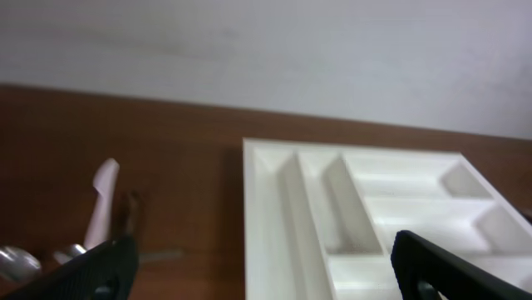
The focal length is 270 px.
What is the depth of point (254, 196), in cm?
38.0
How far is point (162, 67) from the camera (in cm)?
58.7
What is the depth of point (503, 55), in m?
0.598
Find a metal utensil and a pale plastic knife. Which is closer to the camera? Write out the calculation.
Metal utensil: pixel (19, 263), depth: about 29.6 cm
Pale plastic knife: pixel (108, 171), depth: about 44.3 cm
Depths: 29.6 < 44.3
Closer to the camera: metal utensil
